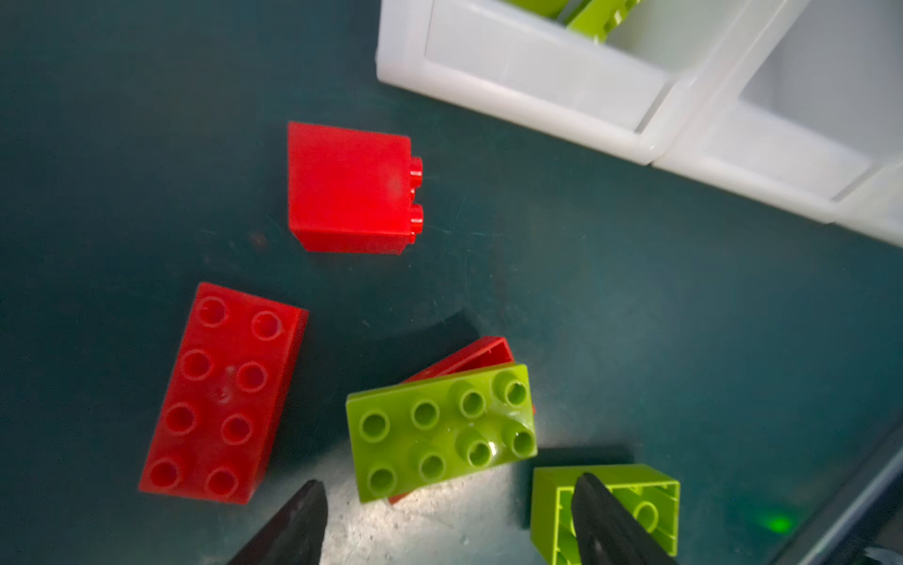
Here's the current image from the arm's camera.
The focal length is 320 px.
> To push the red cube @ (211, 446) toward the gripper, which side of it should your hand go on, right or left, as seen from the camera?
Left.
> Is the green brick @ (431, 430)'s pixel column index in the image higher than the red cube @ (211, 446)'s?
Yes.
